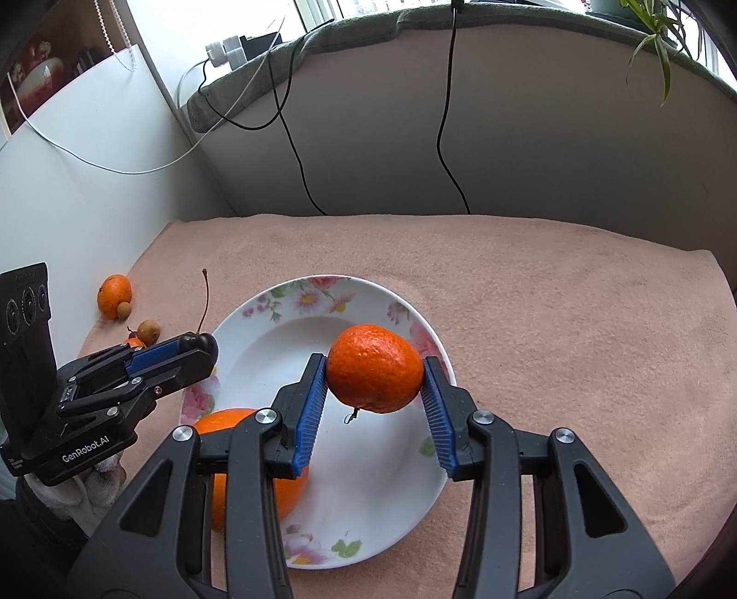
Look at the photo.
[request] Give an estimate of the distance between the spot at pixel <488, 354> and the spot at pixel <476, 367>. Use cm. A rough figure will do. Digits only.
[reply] 1
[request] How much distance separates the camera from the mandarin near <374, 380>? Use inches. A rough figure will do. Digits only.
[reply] 4
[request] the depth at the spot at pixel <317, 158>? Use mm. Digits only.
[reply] 384
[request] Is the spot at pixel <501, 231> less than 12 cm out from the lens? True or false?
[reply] false
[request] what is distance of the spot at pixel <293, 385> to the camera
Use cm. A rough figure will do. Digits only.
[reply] 10
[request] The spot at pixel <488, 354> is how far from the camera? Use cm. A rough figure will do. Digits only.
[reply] 16
